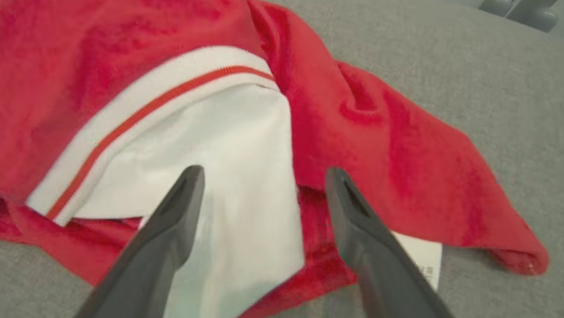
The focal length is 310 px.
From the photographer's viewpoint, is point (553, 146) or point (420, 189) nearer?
point (420, 189)

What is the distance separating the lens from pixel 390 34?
232 millimetres

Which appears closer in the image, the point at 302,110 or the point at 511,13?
the point at 302,110

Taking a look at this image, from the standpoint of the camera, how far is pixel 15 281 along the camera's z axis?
0.128 m

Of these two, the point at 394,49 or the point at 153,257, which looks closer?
the point at 153,257

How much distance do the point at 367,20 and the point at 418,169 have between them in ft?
0.476

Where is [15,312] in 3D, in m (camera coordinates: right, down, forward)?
(-0.120, 0.069, 0.123)

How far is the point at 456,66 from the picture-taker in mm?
221

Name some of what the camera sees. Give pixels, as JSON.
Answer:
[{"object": "white sleeve", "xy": [237, 194]}]

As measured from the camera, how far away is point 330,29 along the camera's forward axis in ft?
0.744

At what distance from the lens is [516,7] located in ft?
1.537

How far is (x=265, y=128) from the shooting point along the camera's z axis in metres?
0.128

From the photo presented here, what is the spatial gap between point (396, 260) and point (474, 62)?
212 millimetres

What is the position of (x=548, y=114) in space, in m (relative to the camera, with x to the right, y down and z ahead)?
(0.174, -0.029, 0.207)

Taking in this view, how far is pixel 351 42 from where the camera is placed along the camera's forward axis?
221 millimetres

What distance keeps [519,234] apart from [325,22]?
0.586 ft

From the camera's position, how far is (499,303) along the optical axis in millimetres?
145

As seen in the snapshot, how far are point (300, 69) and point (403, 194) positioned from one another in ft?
0.255
